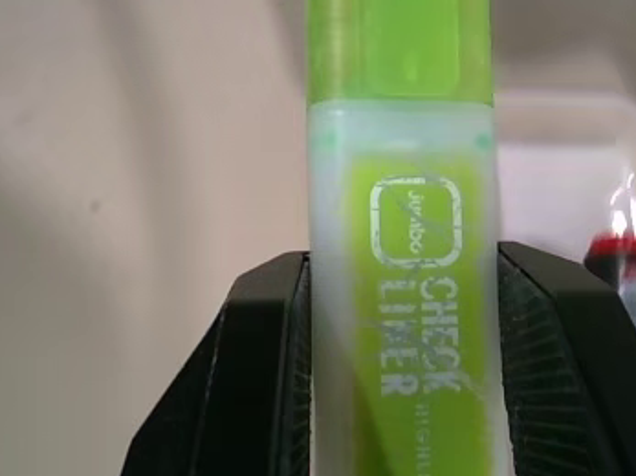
### Can you tell me whether the surface at column 563, row 178 or the surface at column 162, row 409 is closer to the camera?
surface at column 162, row 409

### Which has the larger depth value, the surface at column 321, row 127 or the surface at column 156, row 21?
surface at column 156, row 21

### what depth is the surface at column 327, row 83 at
Measure in cm.
10

### the depth at the surface at column 523, row 460, in cm?
8

### Where along the depth axis is the surface at column 440, row 304, counting from the camera, in cm?
9

### Distance from the surface at column 563, row 178 to the surface at column 327, row 83, in cm?
12

### Length of the straight line joining the surface at column 440, row 304 and the surface at column 162, row 409, in cm?
4

